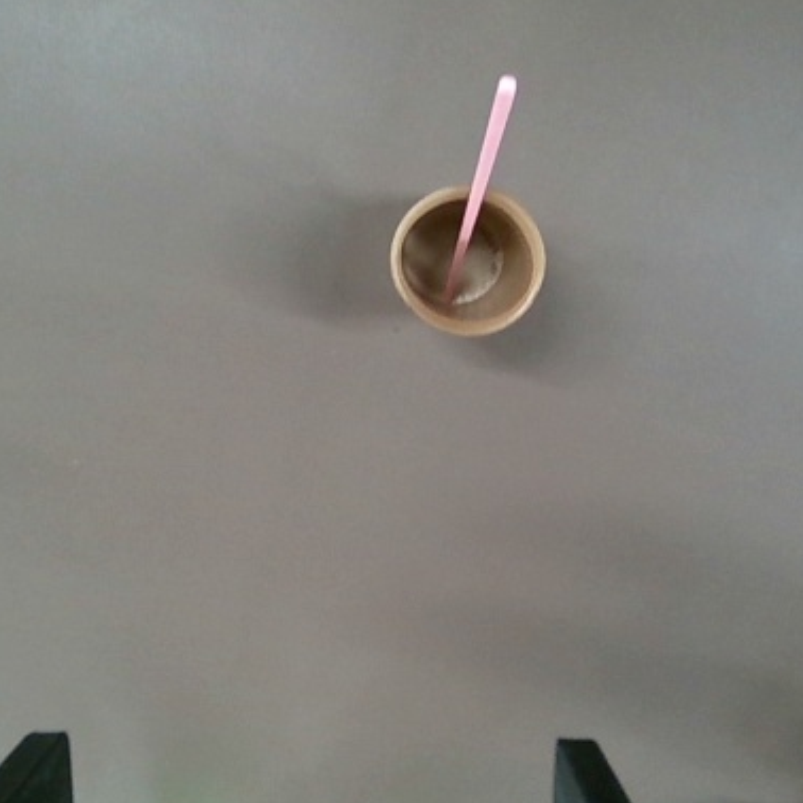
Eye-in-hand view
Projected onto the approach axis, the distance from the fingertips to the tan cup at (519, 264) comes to 34.0 centimeters.
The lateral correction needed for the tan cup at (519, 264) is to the right.
